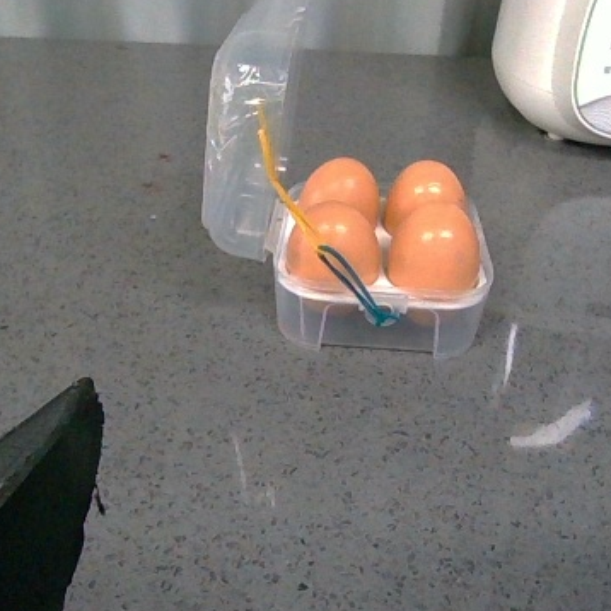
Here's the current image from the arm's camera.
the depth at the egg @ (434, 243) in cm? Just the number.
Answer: 29.3
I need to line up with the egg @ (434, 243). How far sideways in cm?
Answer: right by 4.1
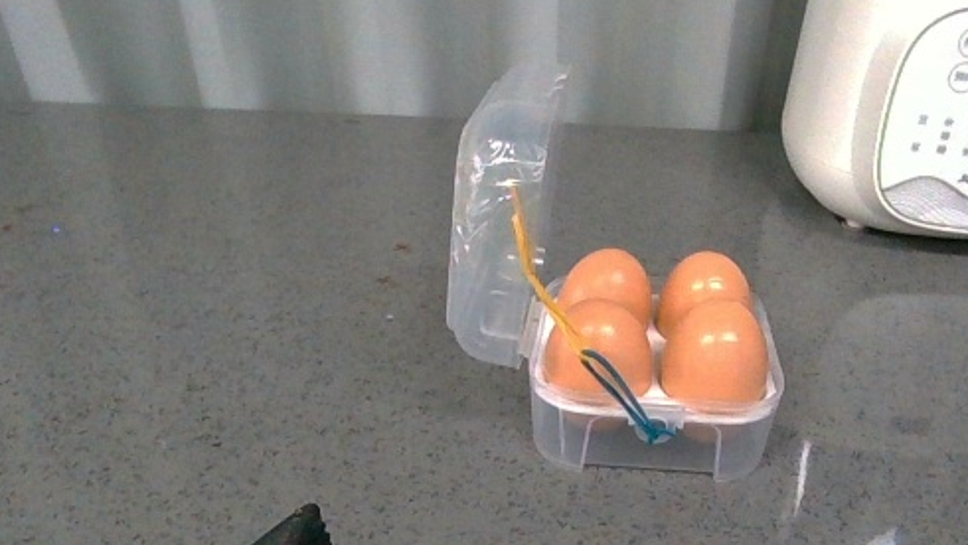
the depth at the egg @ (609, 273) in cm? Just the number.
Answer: 32.8
